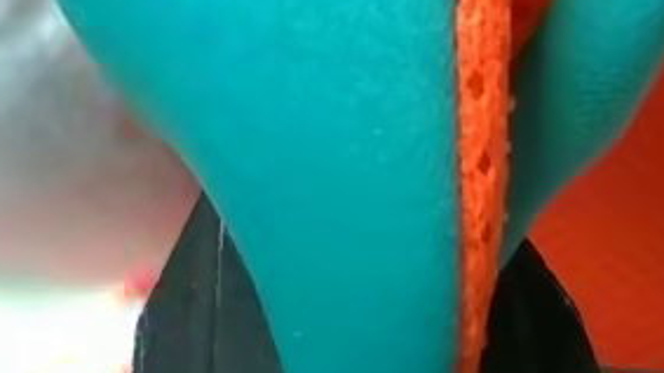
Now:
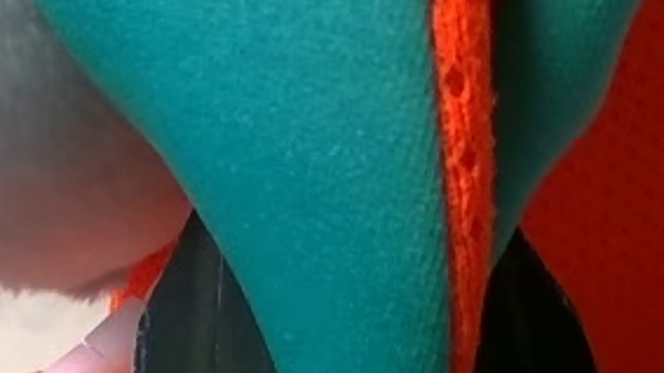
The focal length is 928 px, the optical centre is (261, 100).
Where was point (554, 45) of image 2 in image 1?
moved
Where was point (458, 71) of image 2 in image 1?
moved
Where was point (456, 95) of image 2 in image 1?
moved
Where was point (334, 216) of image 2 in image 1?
moved
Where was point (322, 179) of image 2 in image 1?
moved
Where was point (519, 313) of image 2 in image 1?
on the gripper
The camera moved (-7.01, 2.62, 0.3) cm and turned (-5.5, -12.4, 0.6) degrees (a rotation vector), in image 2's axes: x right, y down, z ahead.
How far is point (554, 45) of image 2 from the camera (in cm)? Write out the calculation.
In image 1: it moved, so can't triangulate
Depth ≈ 7.1 cm
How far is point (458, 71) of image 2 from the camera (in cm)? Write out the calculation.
In image 1: it moved, so can't triangulate
Depth ≈ 6.7 cm
